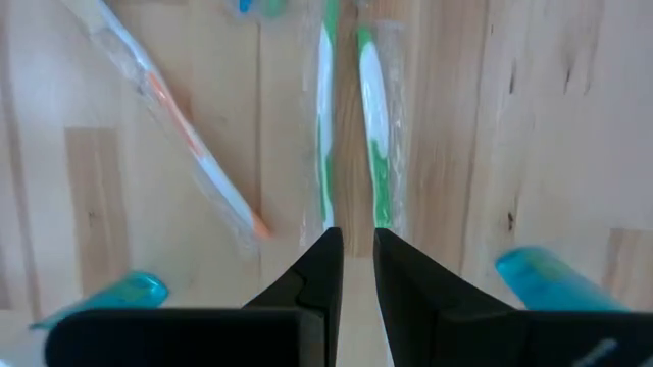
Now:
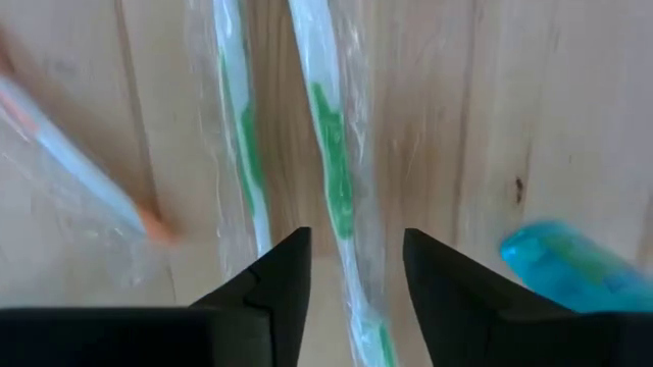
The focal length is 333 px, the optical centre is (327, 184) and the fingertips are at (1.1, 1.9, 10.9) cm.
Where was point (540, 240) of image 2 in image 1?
[524, 258]
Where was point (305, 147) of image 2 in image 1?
[362, 180]
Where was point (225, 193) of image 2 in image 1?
[309, 204]
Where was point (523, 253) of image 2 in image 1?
[511, 267]
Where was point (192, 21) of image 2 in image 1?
[302, 99]
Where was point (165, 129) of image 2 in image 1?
[276, 163]
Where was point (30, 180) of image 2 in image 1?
[198, 186]
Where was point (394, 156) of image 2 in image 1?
[421, 192]
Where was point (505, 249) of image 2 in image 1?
[499, 263]
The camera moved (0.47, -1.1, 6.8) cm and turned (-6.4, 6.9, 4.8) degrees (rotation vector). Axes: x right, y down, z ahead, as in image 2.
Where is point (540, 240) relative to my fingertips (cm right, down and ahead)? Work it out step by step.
In image 1: (524, 258)
Lens distortion: small
Corrected for the turn = (524, 258) rotated by (6.4, -6.9, -4.8) degrees = (474, 203)
Parallax in x = 474 - 540 = -66 px
Pixels from centre = 474 - 327 = 147 px
Depth = (focal length * move right - pixels from centre * move ahead) / parallax = (333 * 0.47 - 147 * 6.8) / (-66) = (156.51 - 999.6) / (-66) = -843.09 / (-66) = 12.8 cm
Right of the camera = (x - centre x) * depth / focal length = (540 - 327) * 12.8 / 333 = 8.2 cm
Down from the camera = (y - centre y) * depth / focal length = (240 - 184) * 12.8 / 333 = 2.2 cm
From the fingertips = (right, down, depth) - fingertips = (8.2, 2.2, 12.8) - (1.1, 1.9, 10.9) = (7.1, 0.3, 1.9) cm
Between the fingers? no
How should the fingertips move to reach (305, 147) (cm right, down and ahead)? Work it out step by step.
In image 1: (362, 180)
Lens distortion: small
Corrected for the turn = (362, 180) rotated by (6.4, -6.9, -4.8) degrees = (320, 141)
Parallax in x = 320 - 305 = 15 px
Pixels from centre = 320 - 327 = -7 px
Depth = (focal length * move right - pixels from centre * move ahead) / parallax = (333 * 0.47 - (-7) * 6.8) / 15 = (156.51 - (-47.6)) / 15 = 204.11 / 15 = 13.6 cm
Right of the camera = (x - centre x) * depth / focal length = (305 - 327) * 13.6 / 333 = -0.9 cm
Down from the camera = (y - centre y) * depth / focal length = (147 - 184) * 13.6 / 333 = -1.5 cm
From the fingertips = (right, down, depth) - fingertips = (-0.9, -1.5, 13.6) - (1.1, 1.9, 10.9) = (-2.0, -3.4, 2.7) cm
Between the fingers? no
